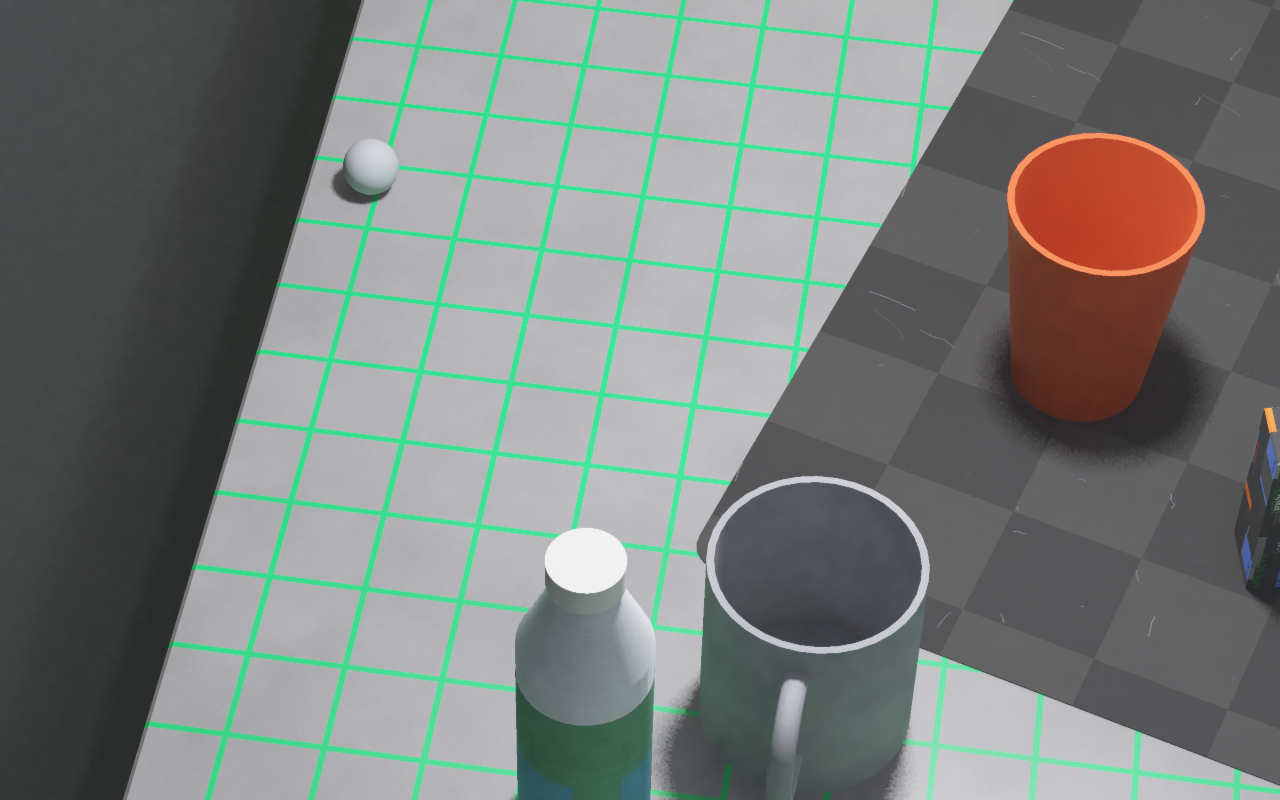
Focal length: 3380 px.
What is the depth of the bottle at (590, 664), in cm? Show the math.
Real size ≈ 5.2 cm
Opposite edges: (515, 664), (654, 664)
Apparent size = 654 - 515 = 139 px
Distance = focal length · real size / apparent size = 3380 · 5.2 / 139 = 126.4 cm
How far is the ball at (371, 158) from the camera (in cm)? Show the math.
Real size ≈ 2.5 cm
Opposite edges: (371, 139), (371, 194)
Apparent size = 194 - 139 = 55 px
Distance = focal length · real size / apparent size = 3380 · 2.5 / 55 = 153.6 cm
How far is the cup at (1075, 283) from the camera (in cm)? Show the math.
Real size ≈ 12.7 cm
Opposite edges: (1029, 402), (1132, 138)
Apparent size = √((1132 - 1029)² + (402 - 138)²) = 283 px
Distance = focal length · real size / apparent size = 3380 · 12.7 / 283 = 151.7 cm
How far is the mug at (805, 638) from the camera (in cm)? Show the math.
Real size ≈ 8.5 cm
Opposite edges: (702, 633), (919, 644)
Apparent size = √((919 - 702)² + (644 - 633)²) = 217 px
Distance = focal length · real size / apparent size = 3380 · 8.5 / 217 = 132.4 cm
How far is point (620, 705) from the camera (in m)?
1.259
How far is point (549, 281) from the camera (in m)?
1.541
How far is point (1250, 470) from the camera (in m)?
1.417
